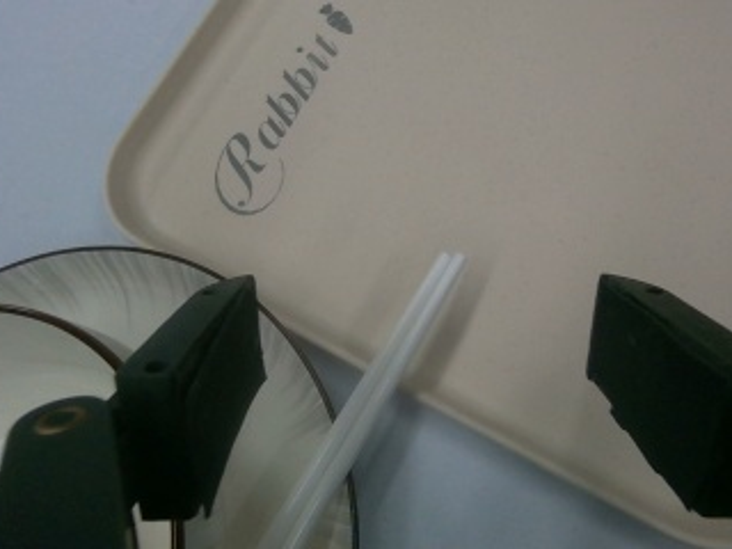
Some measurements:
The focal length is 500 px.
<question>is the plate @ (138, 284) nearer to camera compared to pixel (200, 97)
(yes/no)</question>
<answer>Yes</answer>
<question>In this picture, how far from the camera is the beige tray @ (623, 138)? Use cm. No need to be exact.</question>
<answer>18 cm</answer>
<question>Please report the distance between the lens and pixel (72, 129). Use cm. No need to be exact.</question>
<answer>22 cm</answer>
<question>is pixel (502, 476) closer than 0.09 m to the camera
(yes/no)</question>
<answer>No</answer>
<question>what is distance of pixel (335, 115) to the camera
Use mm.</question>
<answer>200 mm</answer>
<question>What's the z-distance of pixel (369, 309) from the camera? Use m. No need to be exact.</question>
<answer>0.18 m</answer>
